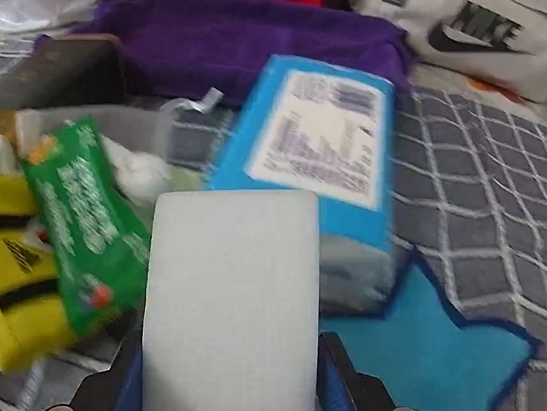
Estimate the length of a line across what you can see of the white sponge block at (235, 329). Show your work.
Actual size ≈ 4.9 cm
Endpoints: (144, 326), (317, 332)
Size in the image = sqrt((317 - 144)^2 + (332 - 326)^2) = 173 px
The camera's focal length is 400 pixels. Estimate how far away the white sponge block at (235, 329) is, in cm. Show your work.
Depth = focal length * actual size / size in the image = 400 * 4.9 / 173 = 11.3 cm
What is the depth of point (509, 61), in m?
0.358
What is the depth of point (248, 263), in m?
0.112
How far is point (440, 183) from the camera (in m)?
0.268
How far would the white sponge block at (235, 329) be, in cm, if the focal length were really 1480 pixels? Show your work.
Depth = focal length * actual size / size in the image = 1480 * 4.9 / 173 = 41.9 cm
